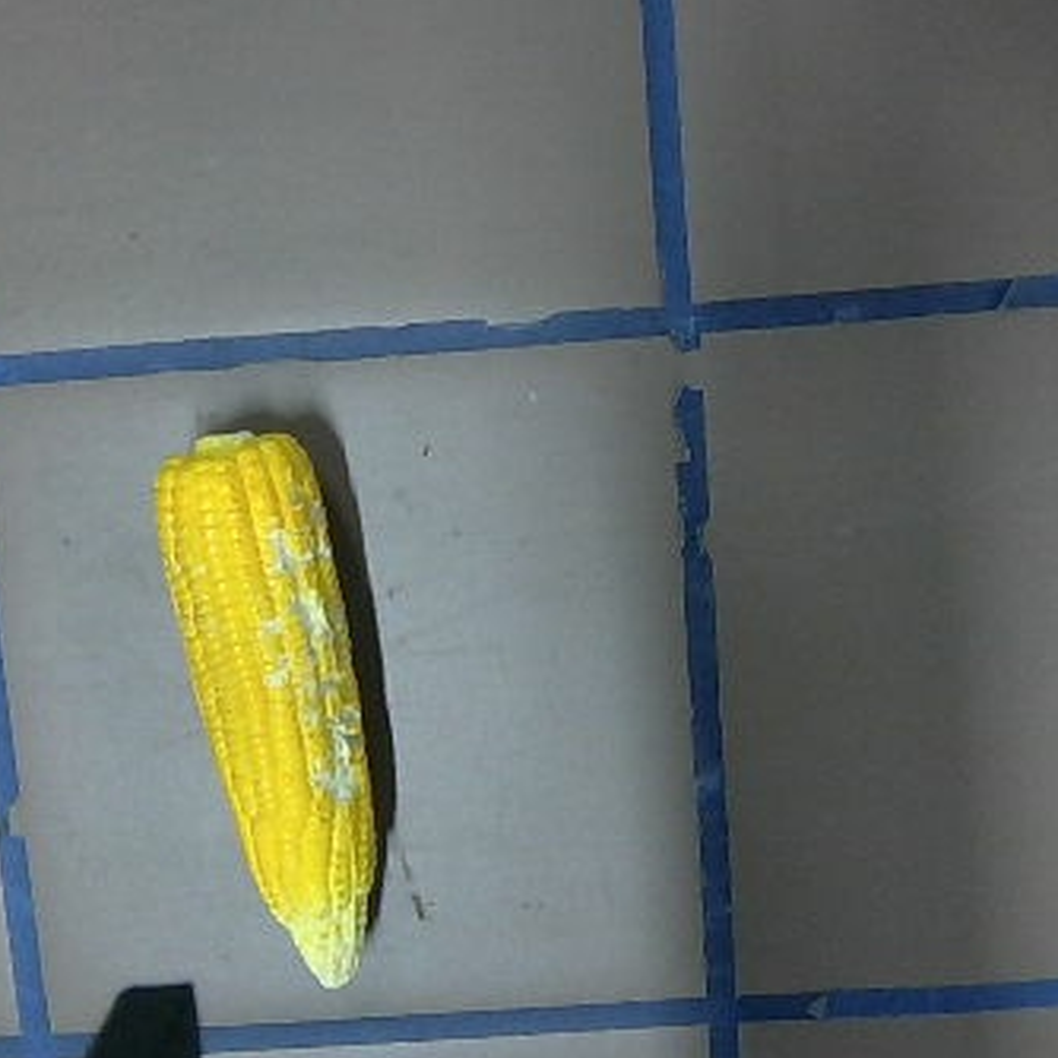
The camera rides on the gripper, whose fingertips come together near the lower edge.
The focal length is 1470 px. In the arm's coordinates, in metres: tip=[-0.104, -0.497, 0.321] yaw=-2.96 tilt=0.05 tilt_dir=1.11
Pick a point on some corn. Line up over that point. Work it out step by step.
Corn: at (248, 562)
Spot straight below the gripper: (590, 515)
Offset right in the image ≈ -0.103 m
Offset up in the image ≈ -0.006 m
Image right, in the arm's axes = (cos(yaw), sin(yaw)) = (cos(-2.96), sin(-2.96)) = (-0.984, -0.181)
Image up, in the arm's axes = (-sin(yaw), cos(yaw)) = (0.181, -0.984)
Move = offset right * image right + offset up * image up = -0.103 * (-0.984, -0.181) + (-0.006) * (0.181, -0.984) = (0.100, 0.025) m
Target = tip + move = (-0.104, -0.497) + (0.100, 0.025) = (-0.004, -0.472) m
Length of the move = sqrt(0.100^2 + 0.025^2) = 0.103 m
Lined up to begin with (within 0.02 m)? 0.103 >= 0.02, so no
